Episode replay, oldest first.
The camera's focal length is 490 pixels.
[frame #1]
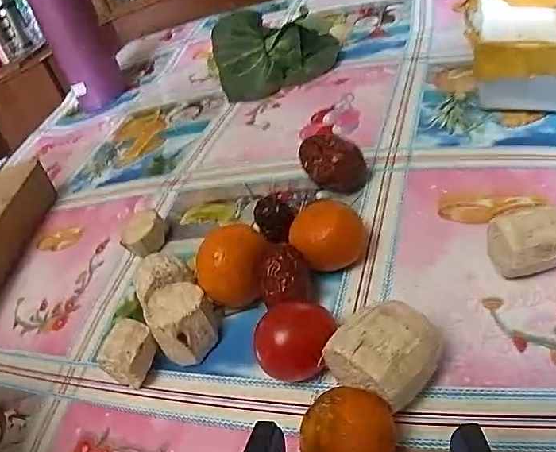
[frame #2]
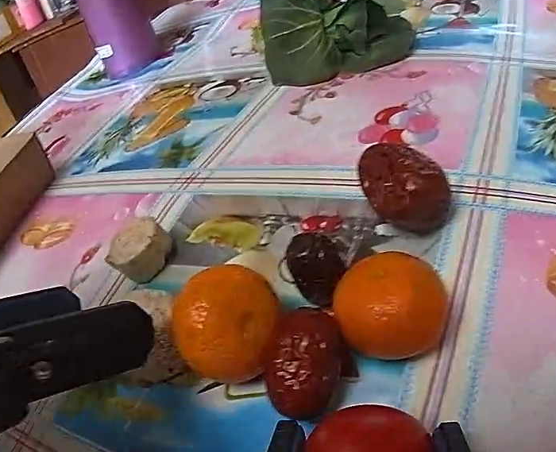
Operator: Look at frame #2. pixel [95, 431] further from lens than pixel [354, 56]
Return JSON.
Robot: {"estimate": false}
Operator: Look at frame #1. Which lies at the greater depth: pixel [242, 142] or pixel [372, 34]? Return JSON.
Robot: {"estimate": "pixel [372, 34]"}
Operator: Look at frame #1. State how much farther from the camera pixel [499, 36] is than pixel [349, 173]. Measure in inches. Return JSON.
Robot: {"estimate_in": 4}
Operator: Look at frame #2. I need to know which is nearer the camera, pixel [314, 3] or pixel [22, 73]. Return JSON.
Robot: {"estimate": "pixel [314, 3]"}
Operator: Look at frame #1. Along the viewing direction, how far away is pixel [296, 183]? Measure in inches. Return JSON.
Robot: {"estimate_in": 11}
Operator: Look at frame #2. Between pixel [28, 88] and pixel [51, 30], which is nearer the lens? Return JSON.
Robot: {"estimate": "pixel [51, 30]"}
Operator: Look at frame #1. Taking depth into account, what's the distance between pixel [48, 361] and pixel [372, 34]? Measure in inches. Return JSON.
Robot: {"estimate_in": 15}
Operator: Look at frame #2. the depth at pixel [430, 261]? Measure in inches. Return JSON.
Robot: {"estimate_in": 6}
